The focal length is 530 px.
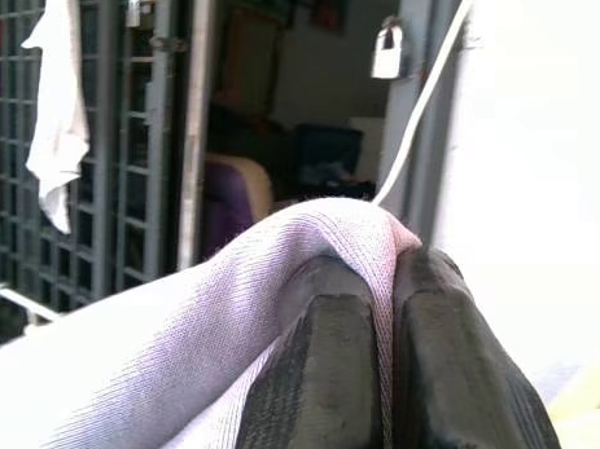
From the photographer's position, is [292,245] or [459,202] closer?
[292,245]

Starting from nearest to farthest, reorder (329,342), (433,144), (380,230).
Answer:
(329,342) < (380,230) < (433,144)

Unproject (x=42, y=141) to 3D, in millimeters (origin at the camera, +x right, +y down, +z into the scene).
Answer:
(-635, -204, 1333)

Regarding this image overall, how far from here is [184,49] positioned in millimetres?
1220

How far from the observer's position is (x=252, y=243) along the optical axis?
0.315 ft

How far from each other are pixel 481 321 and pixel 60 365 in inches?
3.25

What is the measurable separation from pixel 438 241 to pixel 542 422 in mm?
807

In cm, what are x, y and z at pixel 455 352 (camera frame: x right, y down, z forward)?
(1.9, 1.5, 6.1)

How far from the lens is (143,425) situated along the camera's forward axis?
9.1cm

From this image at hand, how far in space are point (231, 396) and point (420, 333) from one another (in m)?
0.04

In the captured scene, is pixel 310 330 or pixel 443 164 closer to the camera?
pixel 310 330

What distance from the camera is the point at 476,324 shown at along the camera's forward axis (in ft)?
0.22

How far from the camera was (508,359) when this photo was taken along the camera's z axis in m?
0.06

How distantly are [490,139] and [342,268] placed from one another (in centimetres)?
76.2

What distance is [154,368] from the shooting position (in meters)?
0.09

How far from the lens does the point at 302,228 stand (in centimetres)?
9.1

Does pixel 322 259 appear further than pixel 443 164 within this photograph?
No

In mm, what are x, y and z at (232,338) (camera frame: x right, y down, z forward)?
(-12, 21, 95)

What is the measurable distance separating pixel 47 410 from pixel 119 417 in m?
0.02

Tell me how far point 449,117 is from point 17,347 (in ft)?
2.51

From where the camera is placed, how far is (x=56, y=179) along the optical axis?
1432 mm

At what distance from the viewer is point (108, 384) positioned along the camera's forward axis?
3.59 inches

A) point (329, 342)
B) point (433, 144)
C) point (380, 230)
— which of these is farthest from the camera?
point (433, 144)
